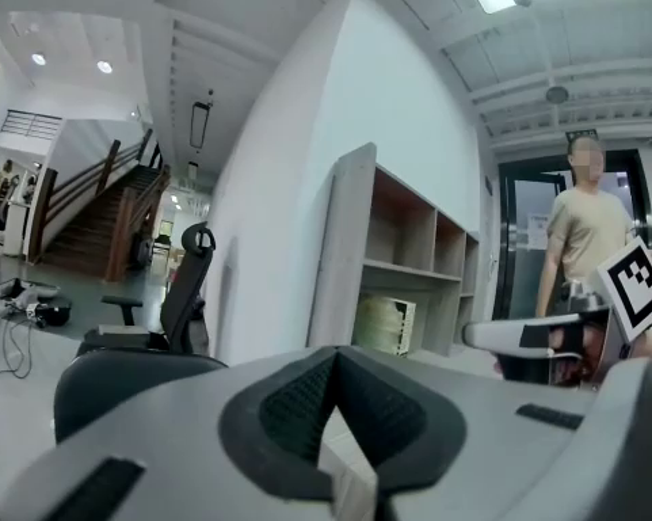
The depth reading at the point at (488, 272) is 174.1 cm.
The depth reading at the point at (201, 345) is 137.8 cm.
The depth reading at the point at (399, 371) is 8.0 cm.
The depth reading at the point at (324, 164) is 48.0 cm.
